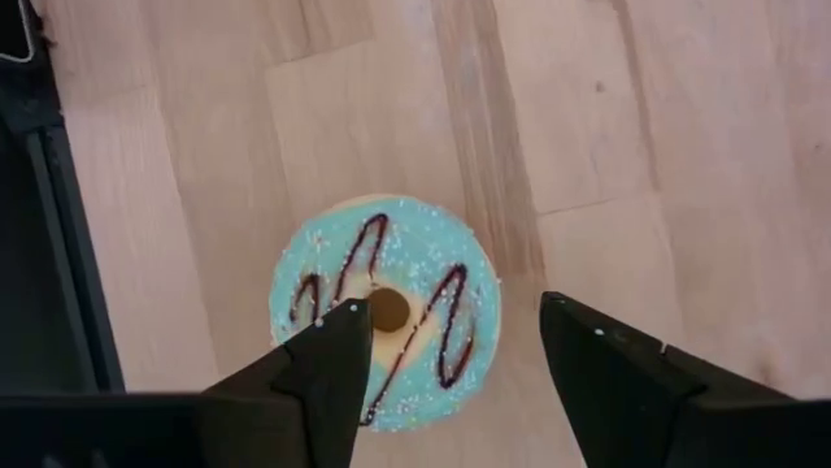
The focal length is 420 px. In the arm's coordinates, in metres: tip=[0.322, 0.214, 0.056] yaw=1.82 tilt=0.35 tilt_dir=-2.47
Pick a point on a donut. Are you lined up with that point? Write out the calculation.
Donut: at (384, 251)
Where the gripper would land: (463, 289)
Offset right in the image ≈ -0.026 m
Offset up in the image ≈ 0.012 m
Image right, in the arm's axes = (cos(yaw), sin(yaw)) = (cos(1.82), sin(1.82)) = (-0.247, 0.969)
Image up, in the arm's axes = (-sin(yaw), cos(yaw)) = (-0.969, -0.247)
Move = offset right × image right + offset up × image up = -0.026 × (-0.247, 0.969) + 0.012 × (-0.969, -0.247) = (-0.005, -0.028) m
Target = tip + move = (0.322, 0.214) + (-0.005, -0.028) = (0.317, 0.186) m
Distance to move = √((-0.005)² + (-0.028)²) = 0.028 m
Lined up (within 0.02 m)? 0.028 ≥ 0.02, so no
